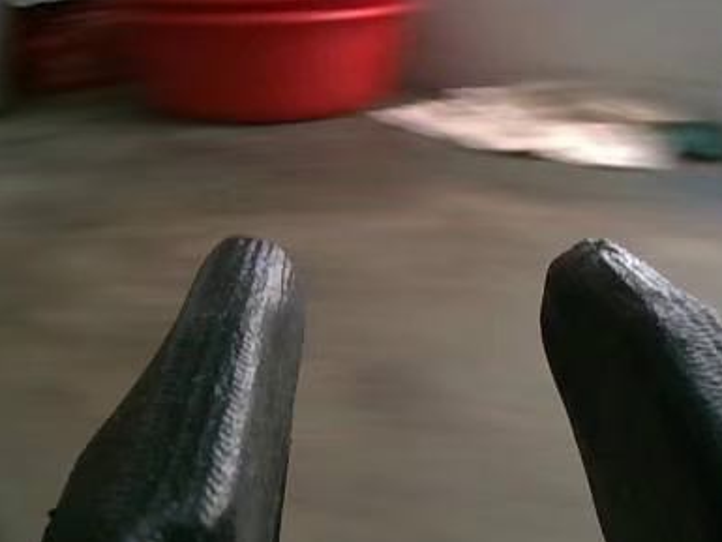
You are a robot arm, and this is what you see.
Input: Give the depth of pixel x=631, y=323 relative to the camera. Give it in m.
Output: Approximately 0.079 m.
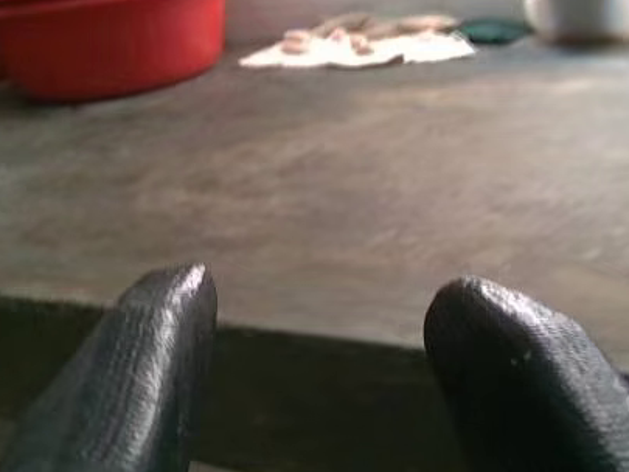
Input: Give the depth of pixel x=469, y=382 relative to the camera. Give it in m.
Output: Approximately 0.085 m.
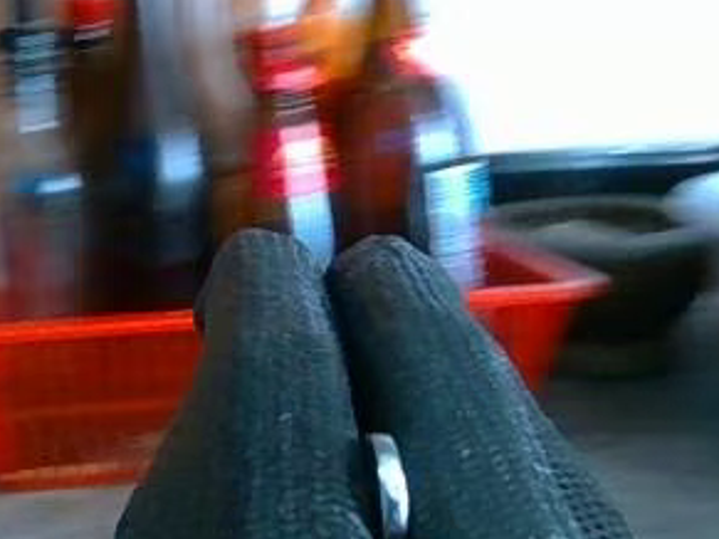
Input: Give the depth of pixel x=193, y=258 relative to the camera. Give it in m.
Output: Approximately 0.462 m.
